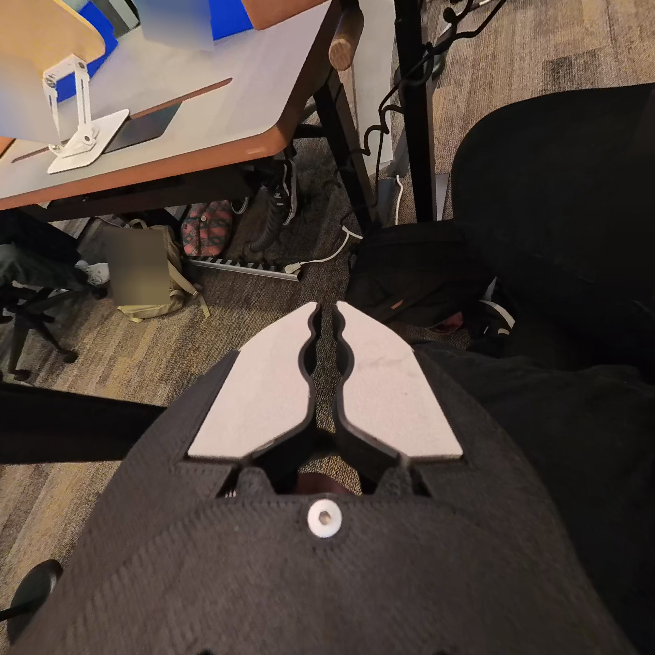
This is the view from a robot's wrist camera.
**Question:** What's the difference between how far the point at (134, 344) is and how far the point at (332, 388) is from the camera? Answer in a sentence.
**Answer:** The point at (134, 344) is farther by 463 mm.

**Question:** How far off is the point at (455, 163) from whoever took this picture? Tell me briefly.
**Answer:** Approximately 261 mm.

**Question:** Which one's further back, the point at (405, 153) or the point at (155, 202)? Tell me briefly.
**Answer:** The point at (405, 153).

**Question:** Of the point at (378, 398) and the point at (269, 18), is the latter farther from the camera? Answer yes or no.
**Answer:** yes

